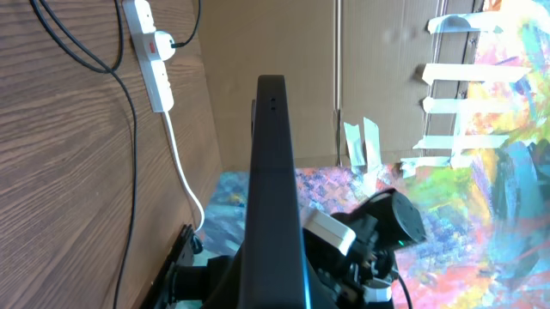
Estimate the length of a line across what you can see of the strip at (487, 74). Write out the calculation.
True size: about 34.6 cm
Edges: (422, 74), (525, 74)
Apparent size = 525 - 422 = 103 px
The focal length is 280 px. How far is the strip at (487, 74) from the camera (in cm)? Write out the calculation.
Distance = focal length * true size / apparent size = 280 * 34.6 / 103 = 94.1 cm
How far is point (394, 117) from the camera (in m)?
0.962
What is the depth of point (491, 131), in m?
0.985
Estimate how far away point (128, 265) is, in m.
0.454
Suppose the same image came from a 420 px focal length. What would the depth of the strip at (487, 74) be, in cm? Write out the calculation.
Distance = focal length * true size / apparent size = 420 * 34.6 / 103 = 141.1 cm
